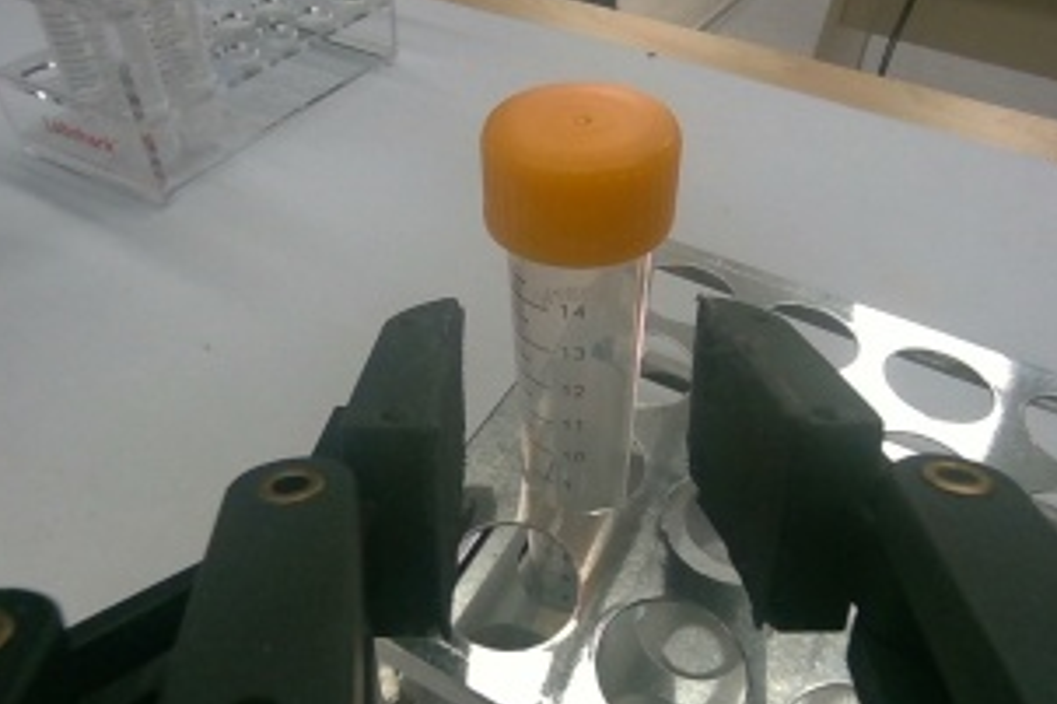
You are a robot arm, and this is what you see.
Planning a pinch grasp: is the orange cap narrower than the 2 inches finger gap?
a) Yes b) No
a)
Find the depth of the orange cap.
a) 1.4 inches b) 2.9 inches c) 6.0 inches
b)
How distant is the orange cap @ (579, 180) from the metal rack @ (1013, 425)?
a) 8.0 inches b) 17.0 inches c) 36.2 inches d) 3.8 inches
d)
